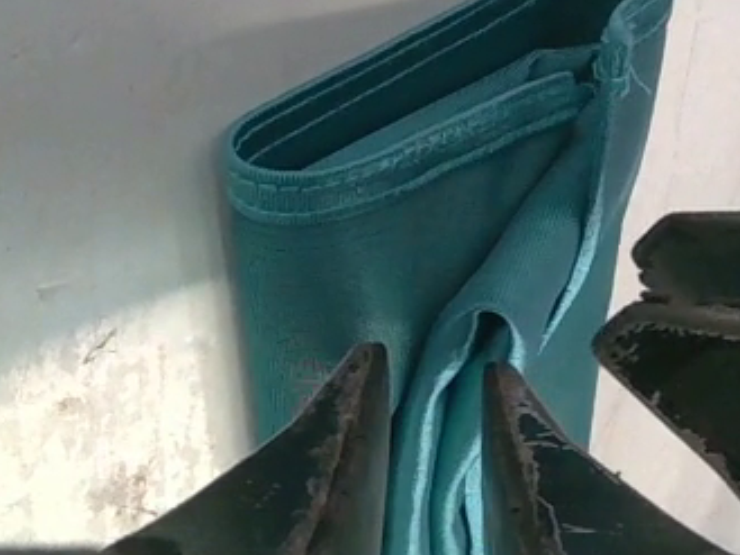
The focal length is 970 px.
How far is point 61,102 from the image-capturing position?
12.0cm

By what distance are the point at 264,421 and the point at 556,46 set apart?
83 millimetres

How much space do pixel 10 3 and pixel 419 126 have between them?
0.193 feet

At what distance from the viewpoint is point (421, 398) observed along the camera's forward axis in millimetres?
159

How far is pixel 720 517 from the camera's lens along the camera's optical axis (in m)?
0.46

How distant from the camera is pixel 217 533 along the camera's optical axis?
0.273 ft

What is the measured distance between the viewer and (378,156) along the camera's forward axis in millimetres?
137

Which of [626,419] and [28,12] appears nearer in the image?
[28,12]

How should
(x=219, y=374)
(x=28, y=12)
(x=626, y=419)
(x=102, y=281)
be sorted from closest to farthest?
(x=28, y=12) < (x=102, y=281) < (x=219, y=374) < (x=626, y=419)

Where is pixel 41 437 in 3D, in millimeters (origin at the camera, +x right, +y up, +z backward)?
(-46, -23, -140)

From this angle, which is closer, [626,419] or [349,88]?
[349,88]

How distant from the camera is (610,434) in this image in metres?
0.31

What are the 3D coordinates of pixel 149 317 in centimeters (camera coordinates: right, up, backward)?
(-3.2, -0.6, -14.5)

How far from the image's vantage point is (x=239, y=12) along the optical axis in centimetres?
13.3

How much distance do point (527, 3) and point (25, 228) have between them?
93 mm

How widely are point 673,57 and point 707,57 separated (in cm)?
1.9

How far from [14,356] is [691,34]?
17.5 cm

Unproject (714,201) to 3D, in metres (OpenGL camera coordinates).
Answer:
(0.105, 0.023, -0.286)

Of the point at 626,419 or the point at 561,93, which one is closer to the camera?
the point at 561,93

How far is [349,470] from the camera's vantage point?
0.329 feet

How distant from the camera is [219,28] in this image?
5.19 inches

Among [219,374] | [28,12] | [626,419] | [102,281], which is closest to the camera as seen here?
[28,12]
